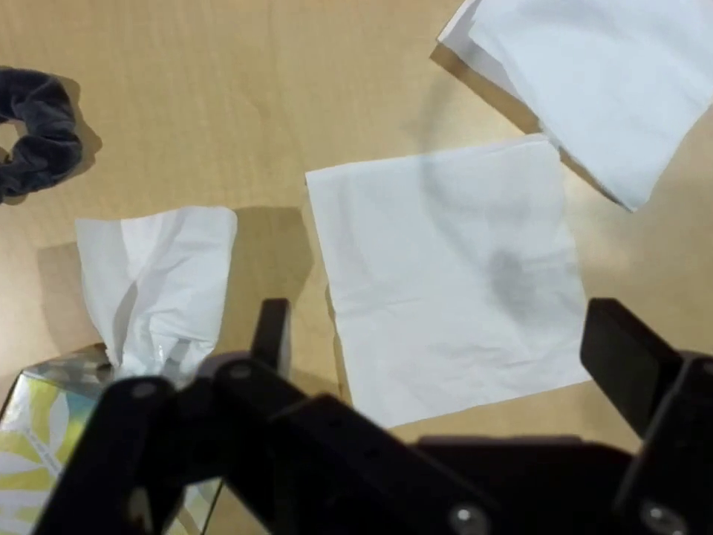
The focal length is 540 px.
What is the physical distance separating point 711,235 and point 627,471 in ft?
1.501

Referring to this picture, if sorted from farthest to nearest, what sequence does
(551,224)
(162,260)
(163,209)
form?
1. (551,224)
2. (163,209)
3. (162,260)

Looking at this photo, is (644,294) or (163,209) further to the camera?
(644,294)

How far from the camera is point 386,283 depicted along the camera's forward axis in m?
0.419

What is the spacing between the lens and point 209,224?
1.065 ft

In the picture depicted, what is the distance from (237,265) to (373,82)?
0.578 feet

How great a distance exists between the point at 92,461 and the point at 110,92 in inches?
14.49

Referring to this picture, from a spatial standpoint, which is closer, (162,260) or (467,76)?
(162,260)

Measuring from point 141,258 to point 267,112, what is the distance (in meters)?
0.146

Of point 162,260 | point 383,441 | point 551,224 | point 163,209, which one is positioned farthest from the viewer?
point 551,224

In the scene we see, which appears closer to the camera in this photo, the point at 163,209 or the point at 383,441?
the point at 383,441

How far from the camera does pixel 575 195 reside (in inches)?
17.57

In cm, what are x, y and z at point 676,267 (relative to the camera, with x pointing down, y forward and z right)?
(0.0, 45.8, 26.4)

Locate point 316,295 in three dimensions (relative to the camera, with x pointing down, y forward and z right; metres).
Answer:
(0.021, 0.411, -0.030)

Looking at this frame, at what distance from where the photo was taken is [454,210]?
1.408 ft

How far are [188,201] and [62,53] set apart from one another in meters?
0.138

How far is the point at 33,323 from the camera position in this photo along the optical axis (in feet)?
1.236

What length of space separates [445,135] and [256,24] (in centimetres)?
16.7

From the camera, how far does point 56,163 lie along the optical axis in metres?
0.369

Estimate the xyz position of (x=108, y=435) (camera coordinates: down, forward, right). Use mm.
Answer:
(29, 94, -44)

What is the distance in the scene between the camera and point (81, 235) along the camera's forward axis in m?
0.315

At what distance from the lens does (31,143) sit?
1.188 ft

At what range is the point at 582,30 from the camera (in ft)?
1.454
